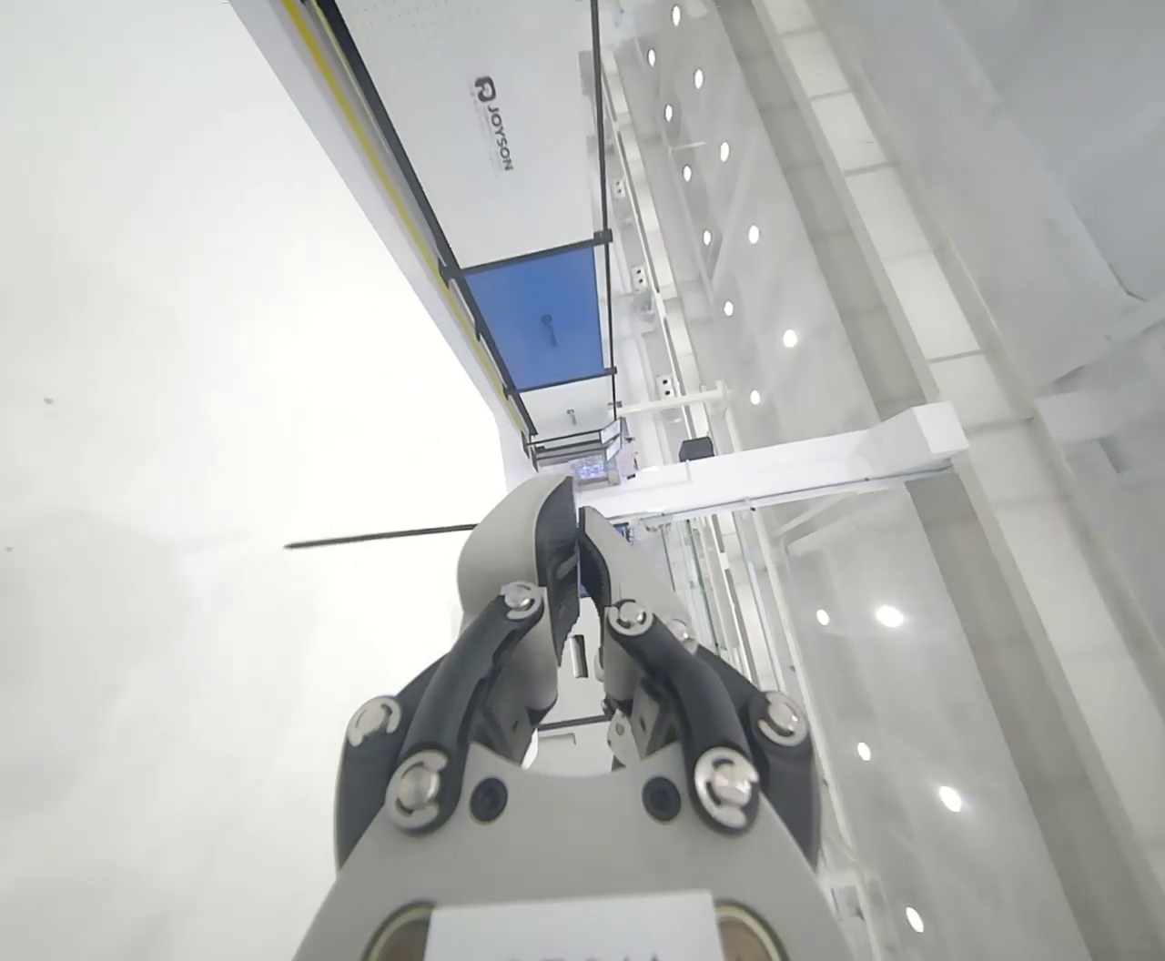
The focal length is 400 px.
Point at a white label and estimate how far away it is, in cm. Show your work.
Location: (644, 925)
Edges: (430, 925), (715, 925)
Apparent size = 715 - 430 = 285 px
True size ≈ 3.4 cm
Distance = focal length · true size / apparent size = 400 · 3.4 / 285 = 4.8 cm
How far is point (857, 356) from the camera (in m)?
3.36
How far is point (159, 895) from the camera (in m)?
0.14
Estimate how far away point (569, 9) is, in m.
1.24
